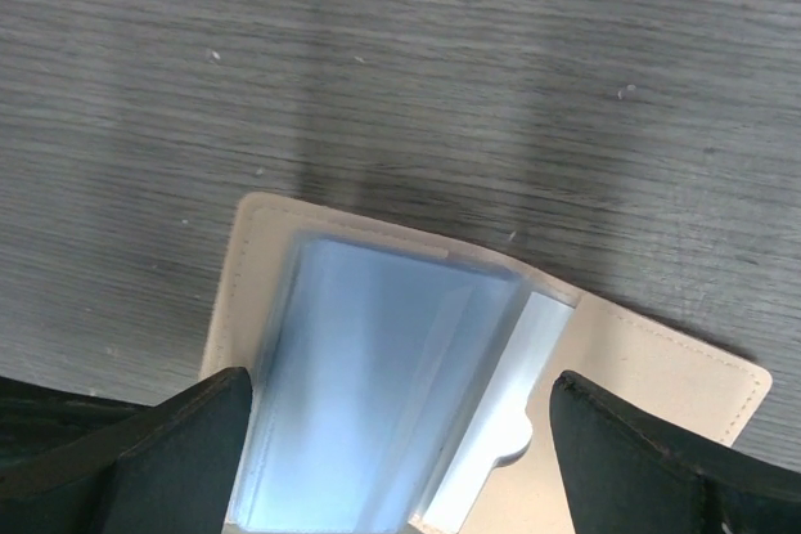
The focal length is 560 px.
- the beige cover at (x=666, y=400) depth: 6.6 inches
- the beige cover at (x=666, y=400) L-R distance from jaws: right 3.2 inches
